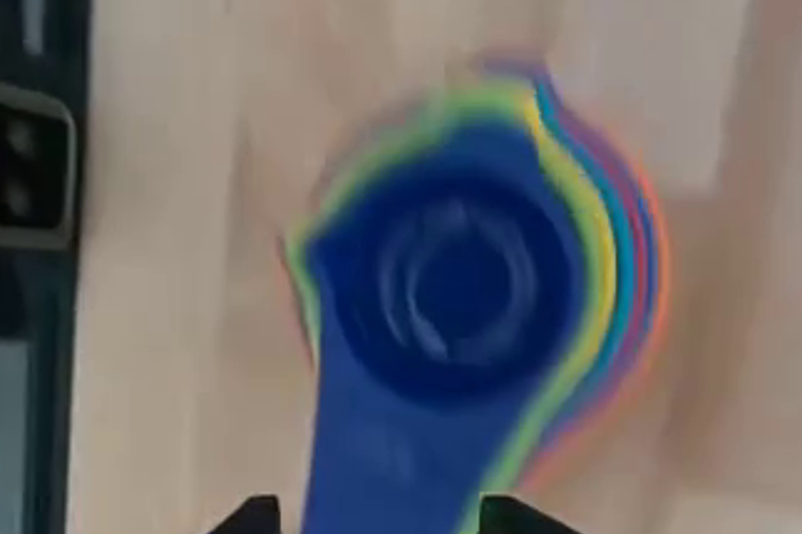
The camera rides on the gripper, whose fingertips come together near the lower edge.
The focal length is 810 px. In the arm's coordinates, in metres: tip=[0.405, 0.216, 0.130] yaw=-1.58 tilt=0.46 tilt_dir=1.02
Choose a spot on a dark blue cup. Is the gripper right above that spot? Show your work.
Dark blue cup: pixel (425, 331)
Going straight down, the gripper lands at: (482, 443)
Gap right in the picture ≈ -0.015 m
Gap up in the picture ≈ 0.022 m
Picture right, in the arm's axes = (cos(yaw), sin(yaw)) = (cos(-1.58), sin(-1.58)) = (-0.009, -1.000)
Picture up, in the arm's axes = (-sin(yaw), cos(yaw)) = (1.000, -0.009)
Move = gap right × picture right + gap up × picture up = -0.015 × (-0.009, -1.000) + 0.022 × (1.000, -0.009) = (0.022, 0.015) m
Target = tip + move = (0.405, 0.216) + (0.022, 0.015) = (0.427, 0.231) m
Distance to move = √(0.022² + 0.015²) = 0.027 m
Lined up (within 0.02 m)? 0.027 ≥ 0.02, so no
